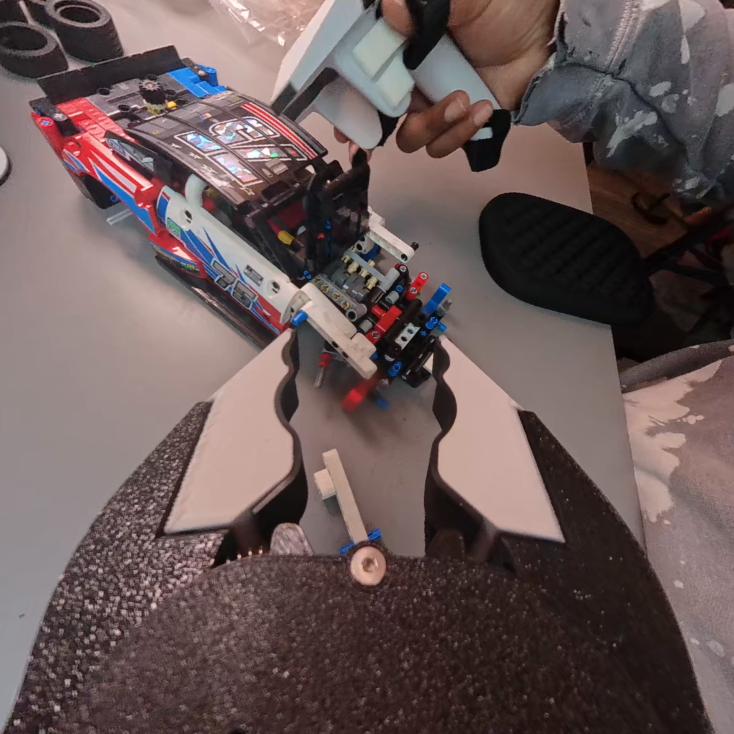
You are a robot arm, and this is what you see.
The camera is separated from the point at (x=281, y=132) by 0.171 meters.
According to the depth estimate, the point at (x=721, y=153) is 0.221 meters from the camera.
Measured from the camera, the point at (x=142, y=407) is 0.170 meters away.
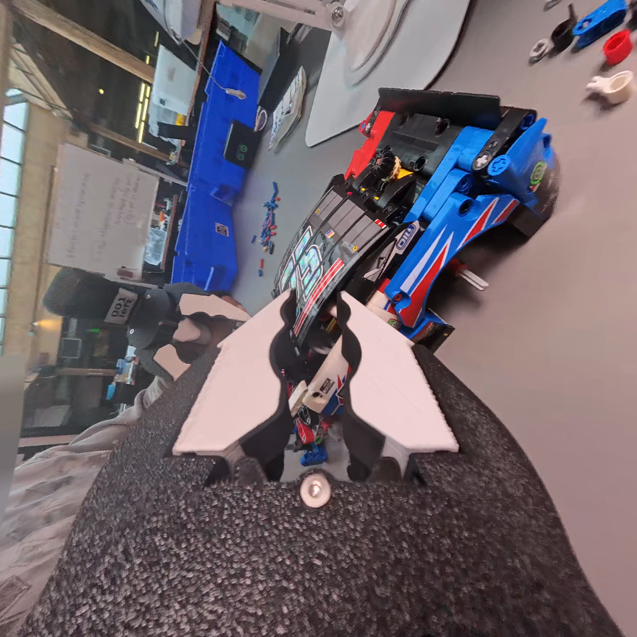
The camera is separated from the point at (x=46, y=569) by 0.240 meters.
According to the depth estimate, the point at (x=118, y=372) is 4.406 meters from the camera.
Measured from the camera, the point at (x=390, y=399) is 0.075 meters away.
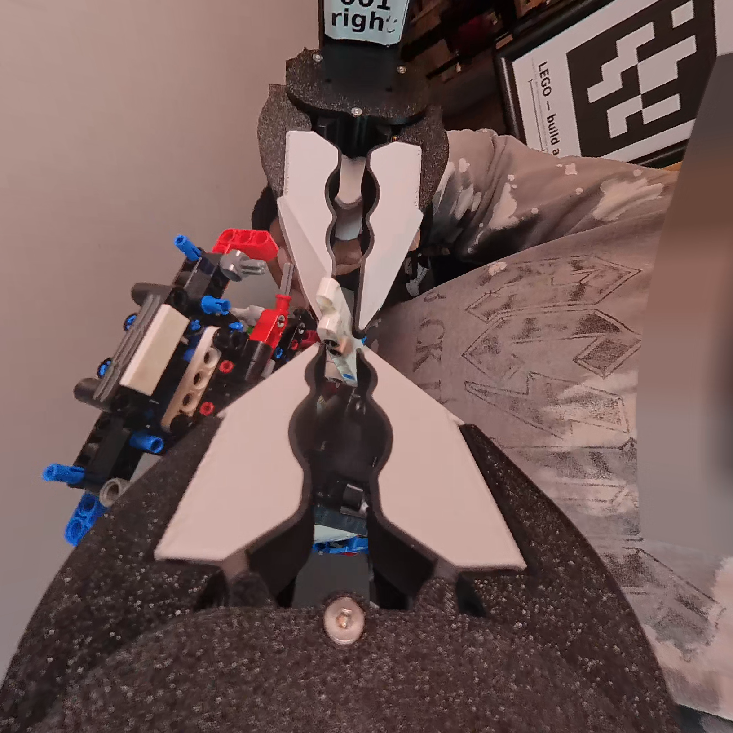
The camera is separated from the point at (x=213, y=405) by 0.127 meters.
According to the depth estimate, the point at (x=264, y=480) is 0.075 meters from the camera.
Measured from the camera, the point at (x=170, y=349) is 0.116 meters away.
